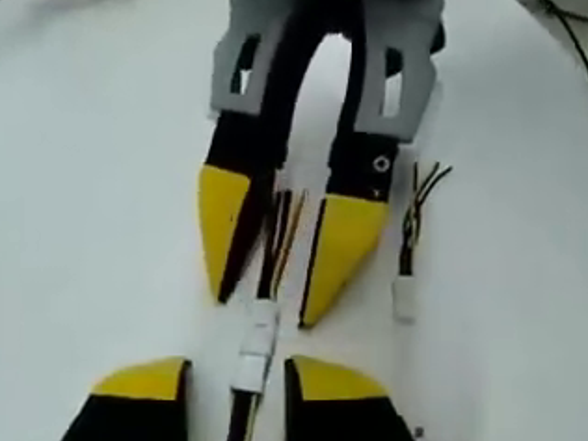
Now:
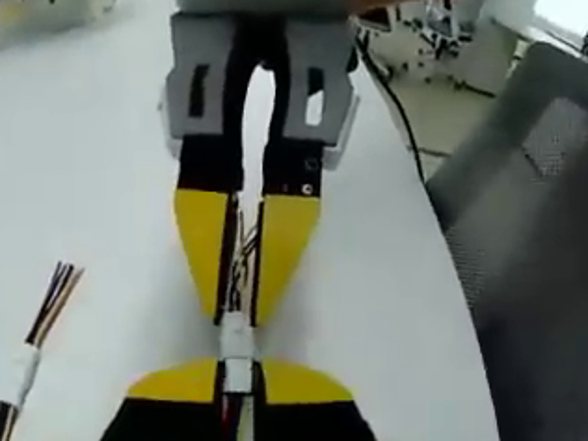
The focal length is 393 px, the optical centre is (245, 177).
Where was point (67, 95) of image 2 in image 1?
[200, 25]
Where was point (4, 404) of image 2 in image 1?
[235, 401]
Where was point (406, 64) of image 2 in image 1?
out of view
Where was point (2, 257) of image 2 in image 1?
[182, 201]
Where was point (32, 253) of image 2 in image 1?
hidden
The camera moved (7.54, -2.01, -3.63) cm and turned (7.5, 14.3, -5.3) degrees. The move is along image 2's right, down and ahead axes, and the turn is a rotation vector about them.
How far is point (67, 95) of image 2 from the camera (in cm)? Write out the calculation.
Same point in image 1: (200, 25)
Lens distortion: too large to triangulate
Estimated depth ~ 41.0 cm
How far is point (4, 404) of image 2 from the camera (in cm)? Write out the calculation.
Same point in image 1: (235, 401)
Lens distortion: too large to triangulate
Estimated depth ~ 13.6 cm
